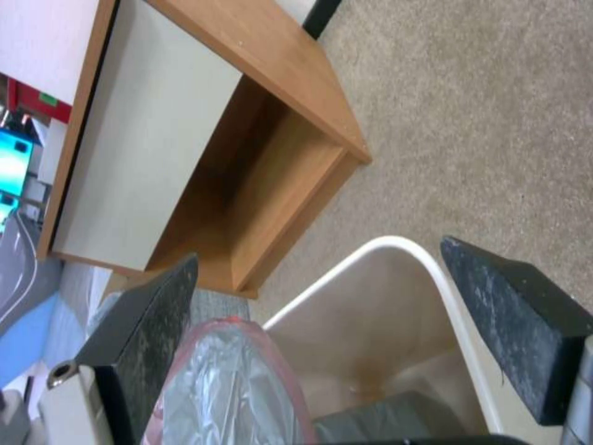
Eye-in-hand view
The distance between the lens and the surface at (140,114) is 40.3 centimetres.
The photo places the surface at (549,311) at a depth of 7.8 centimetres.
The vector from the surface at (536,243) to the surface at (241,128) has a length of 67.1 centimetres.
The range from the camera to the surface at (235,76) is 41.7 centimetres.
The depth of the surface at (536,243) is 36.6 centimetres.
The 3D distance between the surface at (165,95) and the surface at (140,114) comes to 4.0 centimetres.
